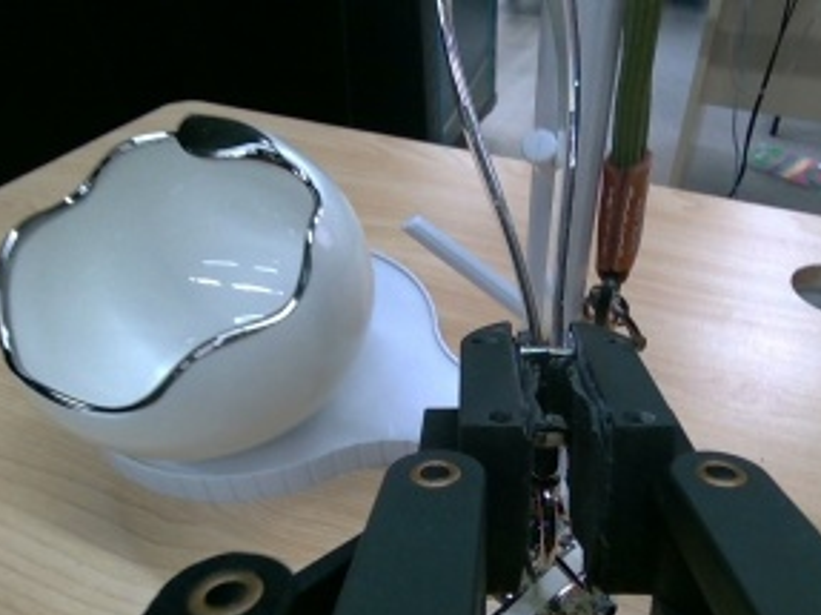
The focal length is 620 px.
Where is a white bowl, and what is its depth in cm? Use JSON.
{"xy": [181, 281], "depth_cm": 27.4}
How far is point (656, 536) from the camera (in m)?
0.080
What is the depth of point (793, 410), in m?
0.287
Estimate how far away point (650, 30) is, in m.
0.132
